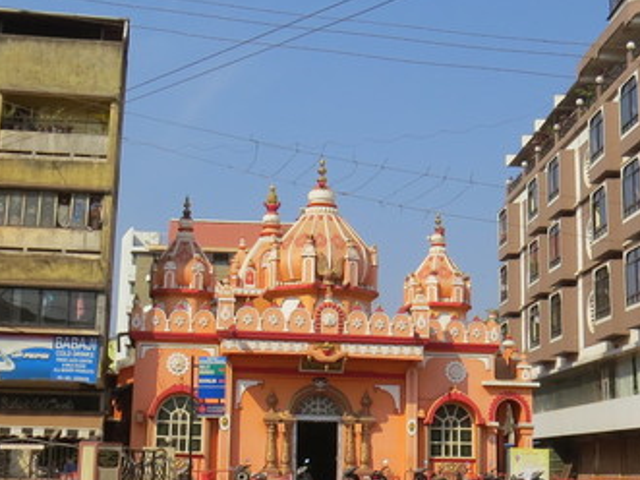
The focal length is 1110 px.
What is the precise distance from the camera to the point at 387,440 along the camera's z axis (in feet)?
115

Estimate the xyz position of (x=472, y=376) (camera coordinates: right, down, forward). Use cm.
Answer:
(496, 442, 3615)

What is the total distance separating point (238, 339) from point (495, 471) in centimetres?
922

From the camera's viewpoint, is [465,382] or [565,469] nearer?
[465,382]

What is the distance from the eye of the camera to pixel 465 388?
35938mm

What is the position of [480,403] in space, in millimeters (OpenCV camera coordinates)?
(5177, 5263, 35909)

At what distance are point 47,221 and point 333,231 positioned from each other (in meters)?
9.81

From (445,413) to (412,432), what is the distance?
5.36 feet

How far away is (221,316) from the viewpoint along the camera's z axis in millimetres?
34294

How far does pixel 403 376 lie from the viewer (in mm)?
35327

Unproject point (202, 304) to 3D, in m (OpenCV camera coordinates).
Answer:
(-4.04, 2.22, 38.27)

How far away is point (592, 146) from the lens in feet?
148

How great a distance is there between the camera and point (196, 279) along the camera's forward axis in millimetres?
38605

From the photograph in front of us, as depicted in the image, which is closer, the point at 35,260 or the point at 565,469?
the point at 35,260

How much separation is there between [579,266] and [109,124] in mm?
21773

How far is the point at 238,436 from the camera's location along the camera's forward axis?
34.4 metres

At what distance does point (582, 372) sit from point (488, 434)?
12971 mm

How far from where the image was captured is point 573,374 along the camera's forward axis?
159 ft

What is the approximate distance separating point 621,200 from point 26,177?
2171cm

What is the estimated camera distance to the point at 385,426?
35.2m
